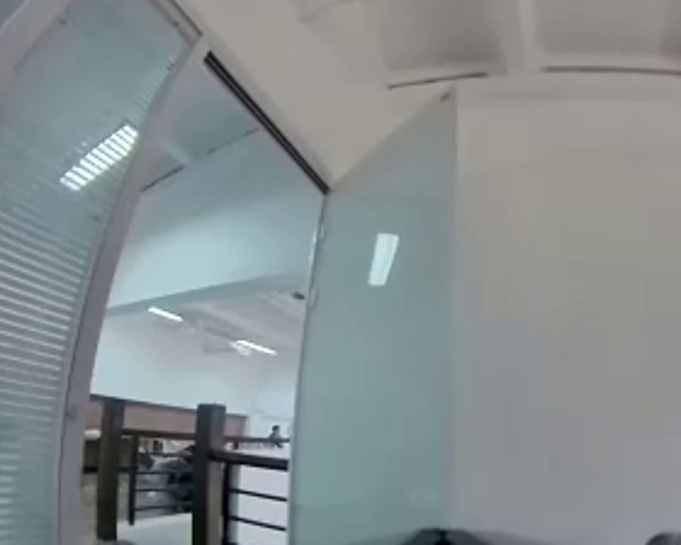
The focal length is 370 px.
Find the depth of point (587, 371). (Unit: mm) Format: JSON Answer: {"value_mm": 1216}
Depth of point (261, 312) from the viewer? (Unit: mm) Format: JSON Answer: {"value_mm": 5191}
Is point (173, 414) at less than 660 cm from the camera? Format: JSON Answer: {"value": true}
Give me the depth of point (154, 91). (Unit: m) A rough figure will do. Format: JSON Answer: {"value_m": 0.98}
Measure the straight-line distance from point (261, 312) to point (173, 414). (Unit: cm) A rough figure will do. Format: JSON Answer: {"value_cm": 186}
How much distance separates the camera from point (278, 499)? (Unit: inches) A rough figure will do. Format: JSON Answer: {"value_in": 69}
